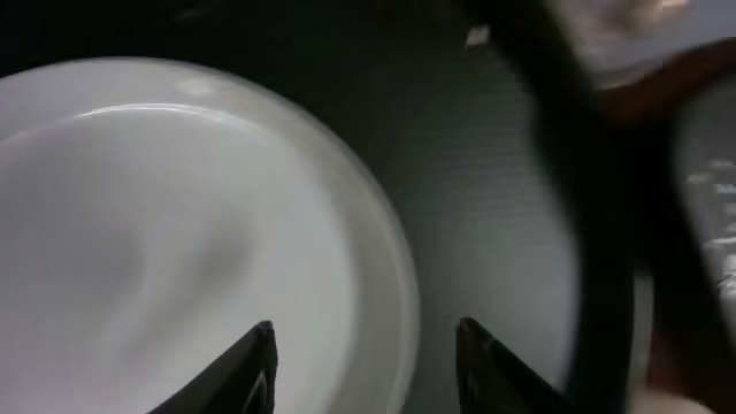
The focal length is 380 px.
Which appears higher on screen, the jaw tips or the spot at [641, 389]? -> The jaw tips are higher in the picture.
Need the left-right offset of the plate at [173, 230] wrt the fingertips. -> The horizontal offset in the image from the tool tip to the plate at [173, 230] is 7.4cm to the left.
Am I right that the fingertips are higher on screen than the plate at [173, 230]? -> No.
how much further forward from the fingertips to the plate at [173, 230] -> In the gripper's forward direction, the gap from the tips to the plate at [173, 230] measures 5.4cm.
